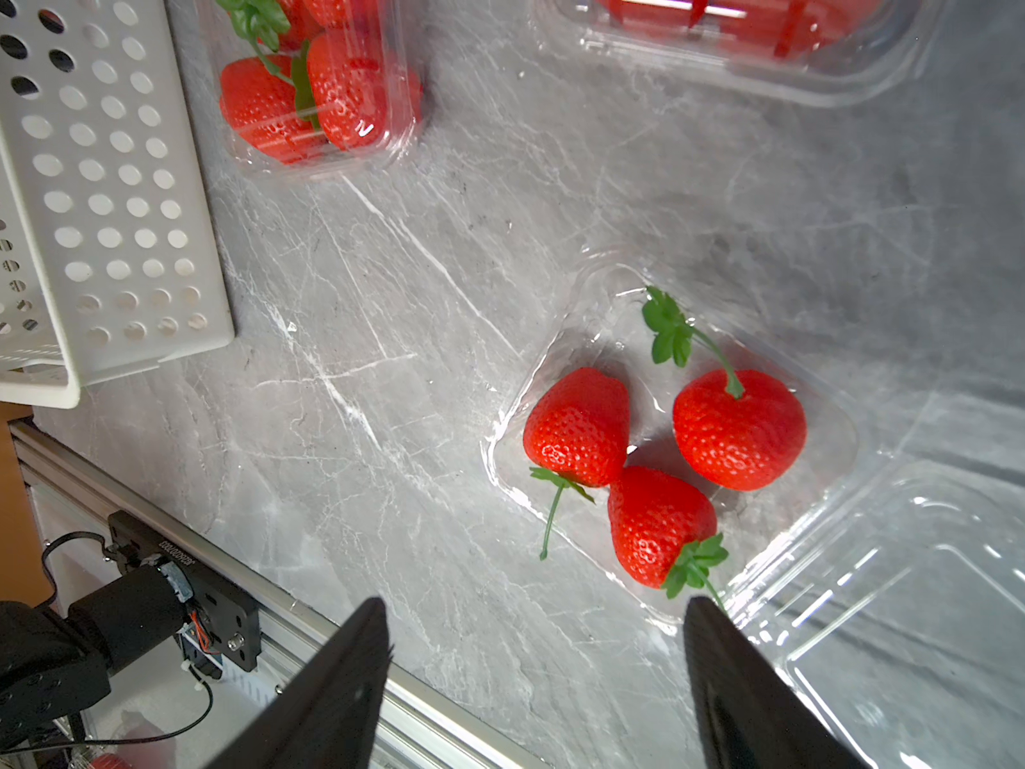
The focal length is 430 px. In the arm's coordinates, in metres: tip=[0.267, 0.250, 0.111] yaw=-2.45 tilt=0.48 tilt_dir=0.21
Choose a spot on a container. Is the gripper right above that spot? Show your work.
Container: at (867, 46)
Going straight down, the gripper lands at: (628, 467)
Offset right in the picture ~ 0.060 m
Offset up in the picture ~ 0.128 m
Picture right, in the arm's axes = (cos(yaw), sin(yaw)) = (cos(-2.45), sin(-2.45)) = (-0.770, -0.638)
Picture up, in the arm's axes = (-sin(yaw), cos(yaw)) = (0.638, -0.770)
Move = offset right * picture right + offset up * picture up = 0.060 * (-0.770, -0.638) + 0.128 * (0.638, -0.770) = (0.035, -0.137) m
Target = tip + move = (0.267, 0.250) + (0.035, -0.137) = (0.302, 0.113) m
Distance to move = sqrt(0.035**2 + (-0.137)**2) = 0.141 m
Lined up (within 0.02 m)? 0.141 >= 0.02, so no
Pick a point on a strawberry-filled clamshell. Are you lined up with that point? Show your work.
Strawberry-filled clamshell: at (603, 338)
Going straight down, the gripper lands at: (628, 467)
Offset right in the picture ~ -0.016 m
Offset up in the picture ~ 0.043 m
Picture right, in the arm's axes = (cos(yaw), sin(yaw)) = (cos(-2.45), sin(-2.45)) = (-0.770, -0.638)
Picture up, in the arm's axes = (-sin(yaw), cos(yaw)) = (0.638, -0.770)
Move = offset right * picture right + offset up * picture up = -0.016 * (-0.770, -0.638) + 0.043 * (0.638, -0.770) = (0.040, -0.023) m
Target = tip + move = (0.267, 0.250) + (0.040, -0.023) = (0.307, 0.227) m
Distance to move = sqrt(0.040**2 + (-0.023)**2) = 0.046 m
Lined up (within 0.02 m)? 0.046 >= 0.02, so no
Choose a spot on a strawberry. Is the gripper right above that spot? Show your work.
Strawberry: at (577, 430)
Going straight down, the gripper lands at: (628, 467)
Offset right in the picture ~ -0.016 m
Offset up in the picture ~ 0.016 m
Picture right, in the arm's axes = (cos(yaw), sin(yaw)) = (cos(-2.45), sin(-2.45)) = (-0.770, -0.638)
Picture up, in the arm's axes = (-sin(yaw), cos(yaw)) = (0.638, -0.770)
Move = offset right * picture right + offset up * picture up = -0.016 * (-0.770, -0.638) + 0.016 * (0.638, -0.770) = (0.023, -0.002) m
Target = tip + move = (0.267, 0.250) + (0.023, -0.002) = (0.290, 0.248) m
Distance to move = sqrt(0.023**2 + (-0.002)**2) = 0.023 m
Lined up (within 0.02 m)? 0.023 >= 0.02, so no
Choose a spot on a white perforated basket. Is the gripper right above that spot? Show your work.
White perforated basket: at (77, 276)
Going straight down, the gripper lands at: (628, 467)
Offset right in the picture ~ -0.253 m
Offset up in the picture ~ 0.065 m
Picture right, in the arm's axes = (cos(yaw), sin(yaw)) = (cos(-2.45), sin(-2.45)) = (-0.770, -0.638)
Picture up, in the arm's axes = (-sin(yaw), cos(yaw)) = (0.638, -0.770)
Move = offset right * picture right + offset up * picture up = -0.253 * (-0.770, -0.638) + 0.065 * (0.638, -0.770) = (0.236, 0.111) m
Target = tip + move = (0.267, 0.250) + (0.236, 0.111) = (0.503, 0.361) m
Distance to move = sqrt(0.236**2 + 0.111**2) = 0.261 m
Lined up (within 0.02 m)? 0.261 >= 0.02, so no
